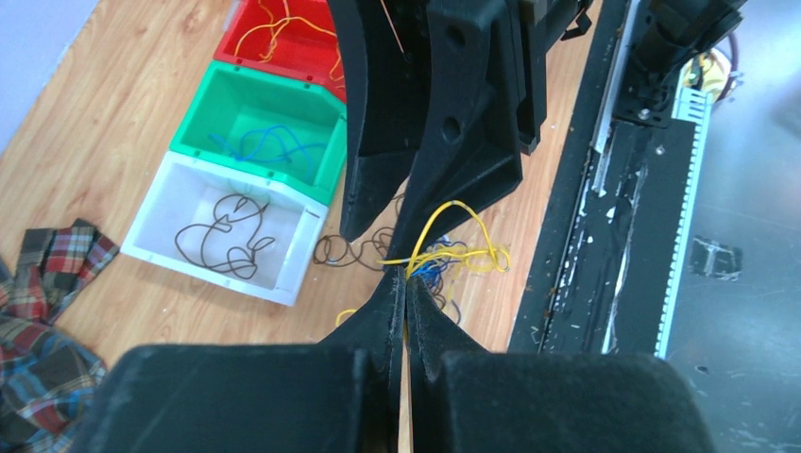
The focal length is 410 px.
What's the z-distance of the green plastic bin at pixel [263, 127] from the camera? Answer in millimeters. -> 537 millimeters
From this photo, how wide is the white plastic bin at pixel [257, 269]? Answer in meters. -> 0.119 meters
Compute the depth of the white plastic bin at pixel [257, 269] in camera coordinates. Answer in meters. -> 0.487 meters
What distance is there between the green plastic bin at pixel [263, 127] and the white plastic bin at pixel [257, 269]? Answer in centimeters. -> 18.9 centimeters
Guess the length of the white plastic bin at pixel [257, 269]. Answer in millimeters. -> 185 millimeters
